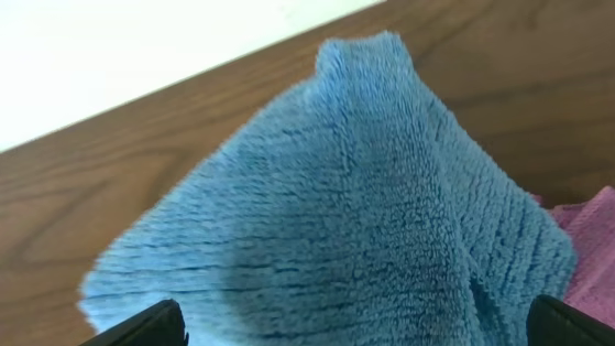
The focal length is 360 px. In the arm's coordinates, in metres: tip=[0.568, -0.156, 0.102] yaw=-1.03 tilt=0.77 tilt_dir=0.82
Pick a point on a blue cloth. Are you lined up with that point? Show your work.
Blue cloth: pixel (353, 252)
Where the gripper would land if it went straight down: (366, 324)
Offset right in the image ≈ -0.004 m
Offset up in the image ≈ 0.023 m
Image right, in the arm's axes = (cos(yaw), sin(yaw)) = (cos(-1.03), sin(-1.03)) = (0.515, -0.857)
Image up, in the arm's axes = (-sin(yaw), cos(yaw)) = (0.857, 0.515)
Move = offset right * image right + offset up * image up = -0.004 * (0.515, -0.857) + 0.023 * (0.857, 0.515) = (0.018, 0.015) m
Target = tip + move = (0.568, -0.156) + (0.018, 0.015) = (0.586, -0.141) m
Distance to move = sqrt(0.018^2 + 0.015^2) = 0.023 m
Lined up (within 0.02 m)? 0.023 >= 0.02, so no
